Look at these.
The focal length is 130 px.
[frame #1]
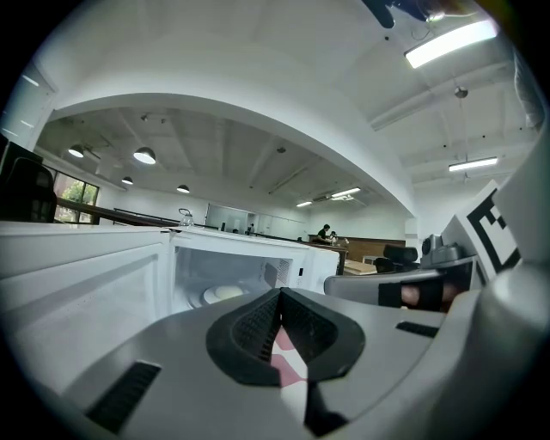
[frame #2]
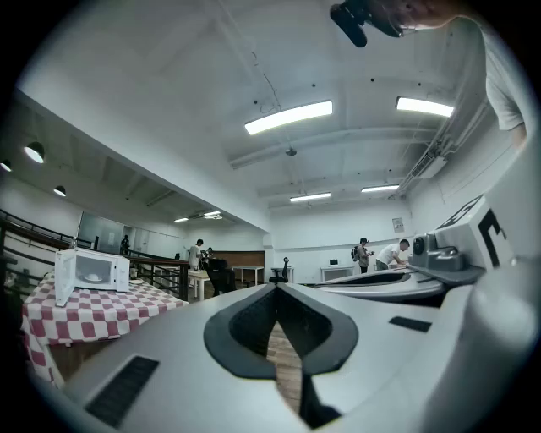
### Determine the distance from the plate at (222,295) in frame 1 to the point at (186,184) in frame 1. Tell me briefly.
About 5.82 meters, straight-line.

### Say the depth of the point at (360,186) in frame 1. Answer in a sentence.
Its depth is about 3.75 meters.

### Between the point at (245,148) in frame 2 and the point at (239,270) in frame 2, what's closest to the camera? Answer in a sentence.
The point at (245,148) in frame 2 is nearer the lens.

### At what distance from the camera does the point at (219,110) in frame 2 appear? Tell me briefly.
Somewhere near 1.87 meters.

